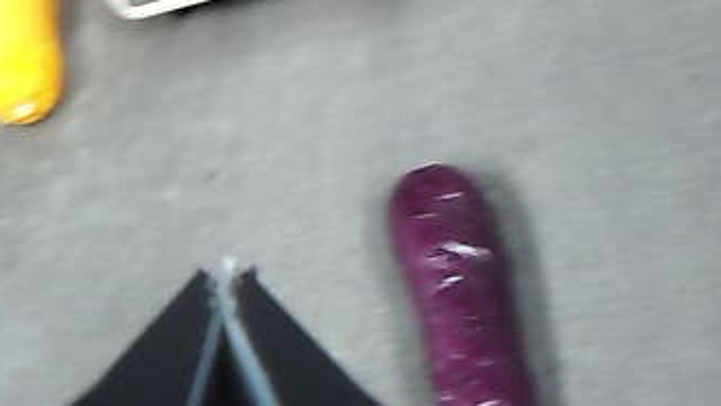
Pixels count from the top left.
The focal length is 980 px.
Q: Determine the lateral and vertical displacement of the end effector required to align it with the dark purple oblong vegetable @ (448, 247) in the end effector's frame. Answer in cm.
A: Move 7.9 centimetres right and 10.7 centimetres down.
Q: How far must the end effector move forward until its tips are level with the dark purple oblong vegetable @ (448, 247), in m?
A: 0.210 metres in the pointing direction.
